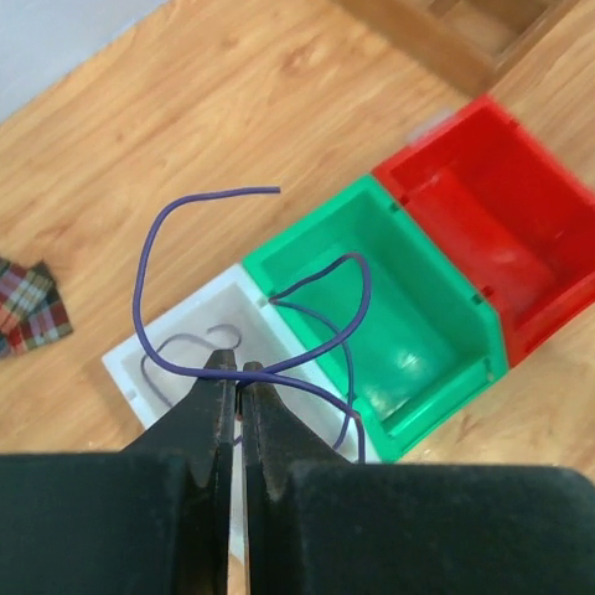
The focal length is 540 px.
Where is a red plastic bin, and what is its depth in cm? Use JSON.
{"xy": [523, 228], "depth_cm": 45.7}
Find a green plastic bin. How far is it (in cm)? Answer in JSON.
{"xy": [428, 337], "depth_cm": 44.3}
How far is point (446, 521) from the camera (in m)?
0.032
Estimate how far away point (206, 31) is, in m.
0.547
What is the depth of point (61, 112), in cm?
52.9
